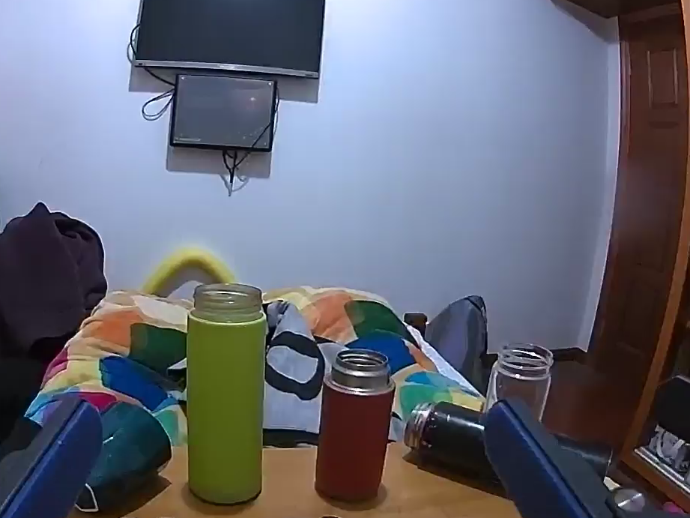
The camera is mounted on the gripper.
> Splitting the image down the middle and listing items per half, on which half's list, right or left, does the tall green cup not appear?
right
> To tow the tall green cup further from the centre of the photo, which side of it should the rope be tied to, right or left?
left
